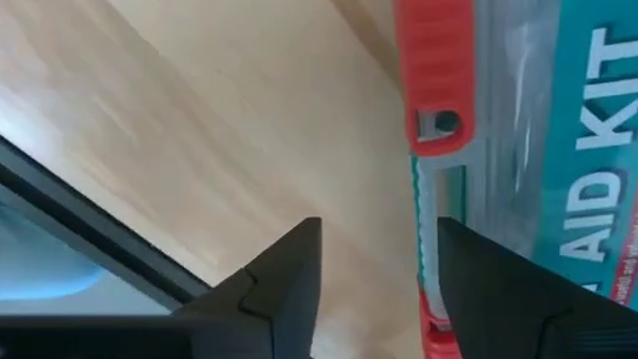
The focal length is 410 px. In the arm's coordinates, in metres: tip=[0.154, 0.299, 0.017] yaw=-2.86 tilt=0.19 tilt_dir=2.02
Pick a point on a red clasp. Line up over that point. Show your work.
Red clasp: at (432, 60)
Spot straight below the gripper: (367, 156)
Error right in the picture: about 0.011 m
Error up in the picture: about 0.044 m
Picture right, in the arm's axes = (cos(yaw), sin(yaw)) = (cos(-2.86), sin(-2.86)) = (-0.961, -0.278)
Picture up, in the arm's axes = (-sin(yaw), cos(yaw)) = (0.278, -0.961)
Move = error right * picture right + error up * picture up = 0.011 * (-0.961, -0.278) + 0.044 * (0.278, -0.961) = (0.002, -0.045) m
Goal = tip + move = (0.154, 0.299) + (0.002, -0.045) = (0.156, 0.254) m
Distance to move = sqrt(0.002^2 + (-0.045)^2) = 0.045 m
Lined up before moving (within 0.02 m)? 0.045 >= 0.02, so no
